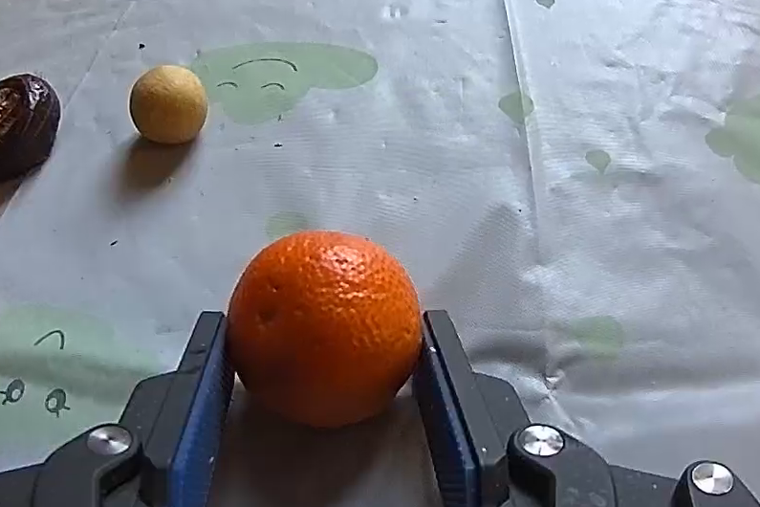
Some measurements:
Input: Reading the photo left to right like a line of English text, do you come to the dark wrinkled fruit @ [4, 135] after or before the photo's centre?
Output: before
Input: In standard image coordinates, is the x value of the dark wrinkled fruit @ [4, 135] greater than half the image width?
Output: no
